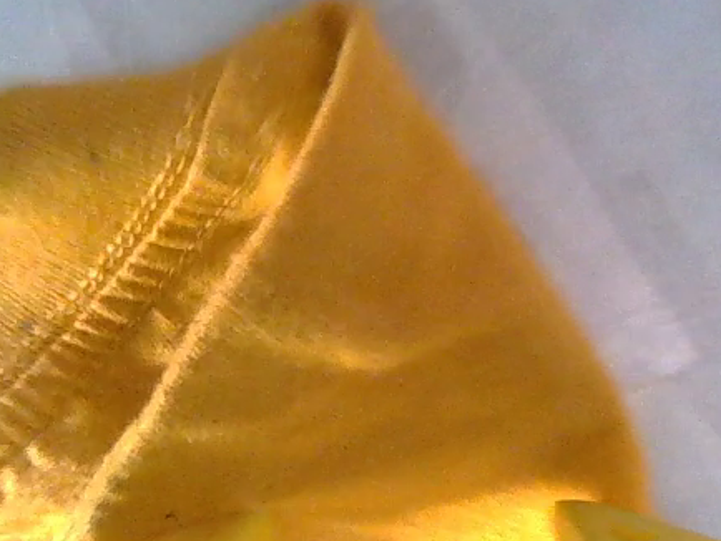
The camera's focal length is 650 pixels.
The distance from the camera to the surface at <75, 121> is 7.7 cm.
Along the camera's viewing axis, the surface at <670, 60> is 8.5 cm out.
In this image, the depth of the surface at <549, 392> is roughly 9.5 cm.
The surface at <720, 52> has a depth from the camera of 8.5 cm.
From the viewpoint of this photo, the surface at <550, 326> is 9.5 cm away.
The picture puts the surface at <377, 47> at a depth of 8.1 cm.
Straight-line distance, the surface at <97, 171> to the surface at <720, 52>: 8.2 cm.
